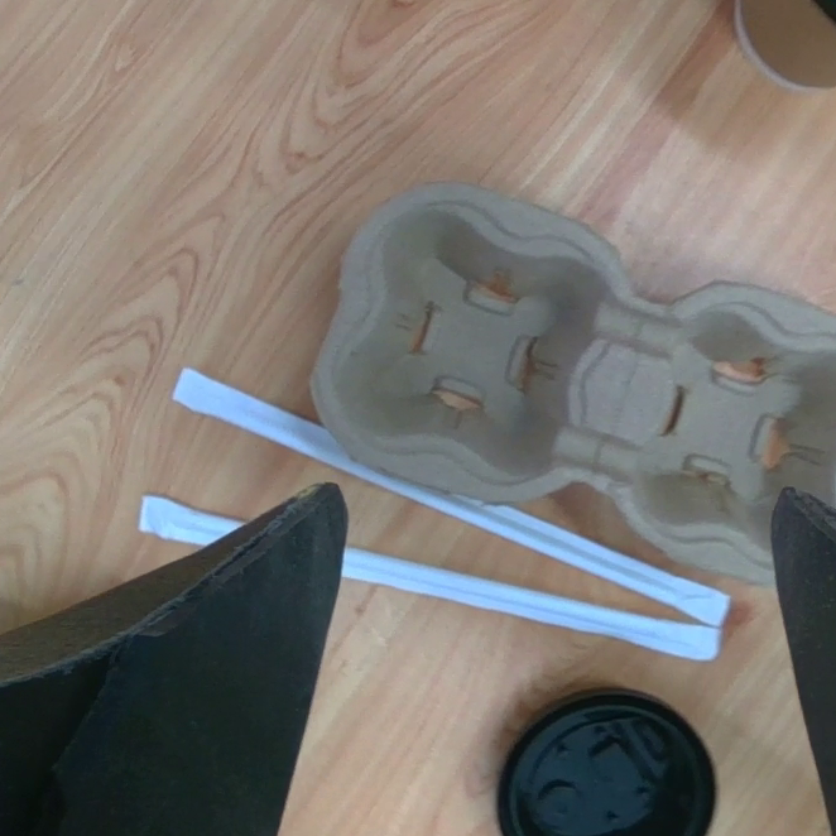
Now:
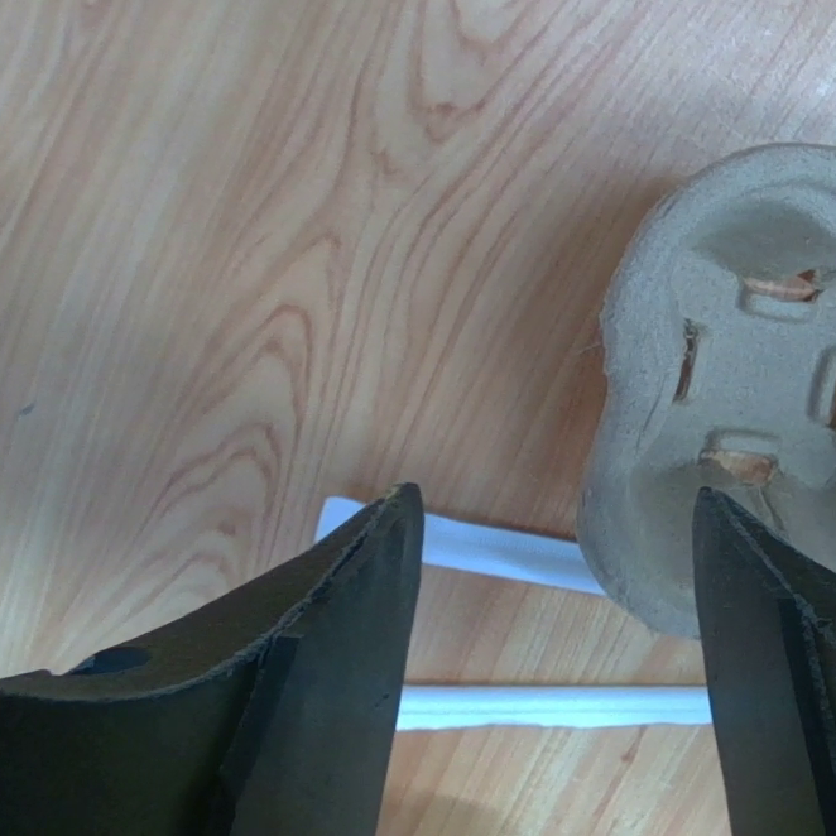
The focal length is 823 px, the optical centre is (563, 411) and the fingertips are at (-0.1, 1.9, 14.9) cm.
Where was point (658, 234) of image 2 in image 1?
[376, 215]
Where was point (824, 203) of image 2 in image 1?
[477, 218]
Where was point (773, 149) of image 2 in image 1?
[448, 183]
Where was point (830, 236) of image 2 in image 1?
[486, 241]
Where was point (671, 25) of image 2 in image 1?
[438, 132]
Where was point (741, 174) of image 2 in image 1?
[427, 193]
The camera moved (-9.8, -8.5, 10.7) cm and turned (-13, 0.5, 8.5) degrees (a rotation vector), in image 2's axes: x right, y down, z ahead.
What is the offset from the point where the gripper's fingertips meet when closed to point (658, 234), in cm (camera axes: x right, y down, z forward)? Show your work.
Match in image 1: (376, 215)
Lens distortion: small
Corrected for the turn = (376, 215) rotated by (13, -0.5, -8.5) degrees = (309, 37)
Shift in x = 309 - 658 = -349 px
Pixels from centre = 309 - 563 = -254 px
Depth = (focal length * move right - pixels from centre * move ahead) / shift = (823 * (-9.8) - (-254) * 10.7) / (-349) = (-8065.4 - (-2717.8)) / (-349) = -5347.6 / (-349) = 15.3 cm
Right of the camera = (x - centre x) * depth / focal length = (658 - 563) * 15.3 / 823 = 1.8 cm
Down from the camera = (y - centre y) * depth / focal length = (234 - 411) * 15.3 / 823 = -3.3 cm
Offset = (right, down, depth) - fingertips = (1.8, -3.3, 15.3) - (-0.1, 1.9, 14.9) = (1.9, -5.2, 0.4) cm
Is that point where the fingertips would close? no
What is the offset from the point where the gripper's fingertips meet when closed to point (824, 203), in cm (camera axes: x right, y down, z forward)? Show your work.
Match in image 1: (477, 218)
Lens distortion: small
Corrected for the turn = (477, 218) rotated by (13, -0.5, -8.5) degrees = (418, 24)
Shift in x = 418 - 824 = -406 px
Pixels from centre = 418 - 563 = -145 px
Depth = (focal length * move right - pixels from centre * move ahead) / shift = (823 * (-9.8) - (-145) * 10.7) / (-406) = (-8065.4 - (-1551.5)) / (-406) = -6513.9 / (-406) = 16.0 cm
Right of the camera = (x - centre x) * depth / focal length = (824 - 563) * 16.0 / 823 = 5.1 cm
Down from the camera = (y - centre y) * depth / focal length = (203 - 411) * 16.0 / 823 = -4.0 cm
Offset = (right, down, depth) - fingertips = (5.1, -4.0, 16.0) - (-0.1, 1.9, 14.9) = (5.2, -5.9, 1.1) cm
Is that point where the fingertips would close? no
